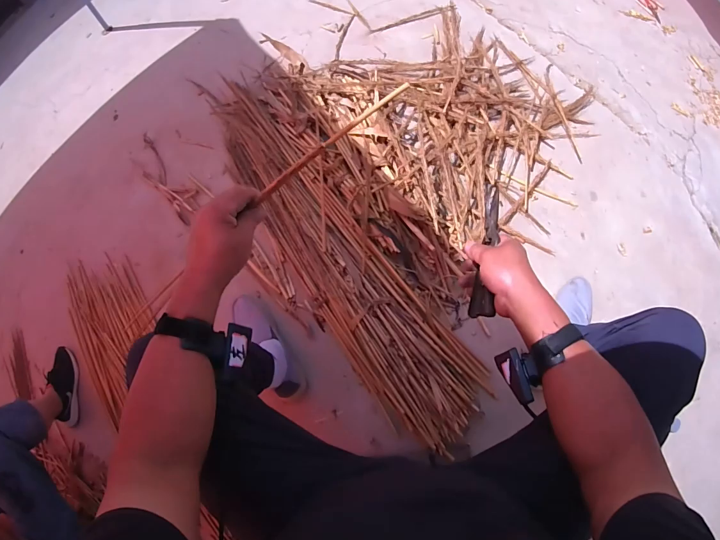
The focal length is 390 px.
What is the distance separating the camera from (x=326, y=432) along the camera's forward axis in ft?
2.745

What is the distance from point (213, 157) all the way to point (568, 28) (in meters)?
1.285

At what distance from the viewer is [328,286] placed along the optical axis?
86.2cm

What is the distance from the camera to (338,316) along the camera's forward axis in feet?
2.806

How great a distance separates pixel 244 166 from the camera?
1018 millimetres

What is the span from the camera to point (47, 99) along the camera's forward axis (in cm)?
139.4

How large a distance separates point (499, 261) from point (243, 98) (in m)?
0.928

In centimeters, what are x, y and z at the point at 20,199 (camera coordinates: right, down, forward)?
(-146.1, -26.6, 119.3)

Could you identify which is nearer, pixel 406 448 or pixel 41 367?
pixel 406 448

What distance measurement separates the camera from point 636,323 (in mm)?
400

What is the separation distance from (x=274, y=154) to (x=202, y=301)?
0.659 m

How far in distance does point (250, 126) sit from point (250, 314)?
51.5 cm

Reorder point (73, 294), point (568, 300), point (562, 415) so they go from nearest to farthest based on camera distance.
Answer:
point (562, 415), point (568, 300), point (73, 294)

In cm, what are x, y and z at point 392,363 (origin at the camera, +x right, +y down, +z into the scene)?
(6.6, 19.2, 79.0)

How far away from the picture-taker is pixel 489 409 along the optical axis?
0.787 meters

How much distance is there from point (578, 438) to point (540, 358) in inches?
4.07

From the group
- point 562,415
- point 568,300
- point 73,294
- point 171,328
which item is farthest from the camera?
point 73,294

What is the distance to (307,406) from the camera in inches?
33.70

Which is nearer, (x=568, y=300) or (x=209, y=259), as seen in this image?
(x=209, y=259)

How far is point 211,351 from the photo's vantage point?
0.409 metres

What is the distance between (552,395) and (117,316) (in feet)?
3.574

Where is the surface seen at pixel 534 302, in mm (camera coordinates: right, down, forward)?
(198, 39, 418)

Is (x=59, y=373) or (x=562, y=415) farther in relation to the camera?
(x=59, y=373)
